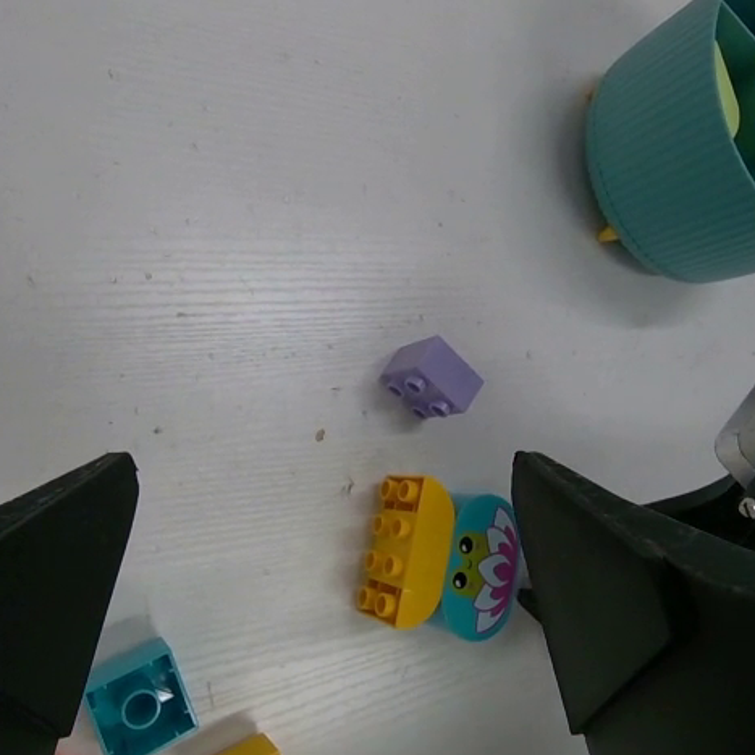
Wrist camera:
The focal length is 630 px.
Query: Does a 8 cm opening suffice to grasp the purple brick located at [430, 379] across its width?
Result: yes
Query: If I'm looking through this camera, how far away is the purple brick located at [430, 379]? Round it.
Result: Measured from the camera, the purple brick located at [430, 379] is 11 in away.
